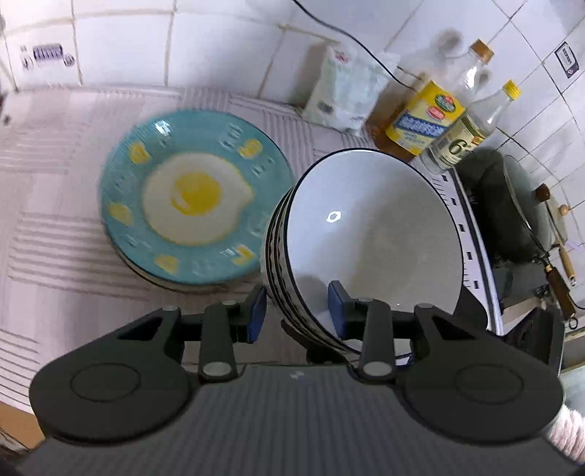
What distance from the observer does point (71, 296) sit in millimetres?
213

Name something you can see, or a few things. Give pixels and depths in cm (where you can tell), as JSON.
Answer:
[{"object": "white bag", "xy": [340, 95], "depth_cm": 34.0}, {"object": "lid", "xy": [529, 190]}]

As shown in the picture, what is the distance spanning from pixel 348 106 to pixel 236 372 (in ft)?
1.242

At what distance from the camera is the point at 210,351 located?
0.068 meters

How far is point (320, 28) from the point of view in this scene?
284 mm

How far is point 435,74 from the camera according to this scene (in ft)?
1.044

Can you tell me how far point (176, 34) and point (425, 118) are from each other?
1.247 ft

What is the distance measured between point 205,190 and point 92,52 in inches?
11.45

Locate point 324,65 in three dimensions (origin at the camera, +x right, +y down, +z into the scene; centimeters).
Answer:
(4.3, -23.7, 32.4)

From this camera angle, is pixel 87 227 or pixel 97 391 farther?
pixel 87 227

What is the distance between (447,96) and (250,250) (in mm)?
343

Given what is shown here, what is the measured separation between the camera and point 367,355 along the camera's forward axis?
0.066 m

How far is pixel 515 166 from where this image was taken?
465 mm

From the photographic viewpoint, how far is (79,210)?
24.4cm

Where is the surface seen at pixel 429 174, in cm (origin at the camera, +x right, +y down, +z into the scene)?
(26.7, -12.3, 47.5)

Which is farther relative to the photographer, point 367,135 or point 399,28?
point 367,135

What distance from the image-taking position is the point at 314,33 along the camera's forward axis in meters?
0.293

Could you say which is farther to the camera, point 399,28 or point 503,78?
point 503,78
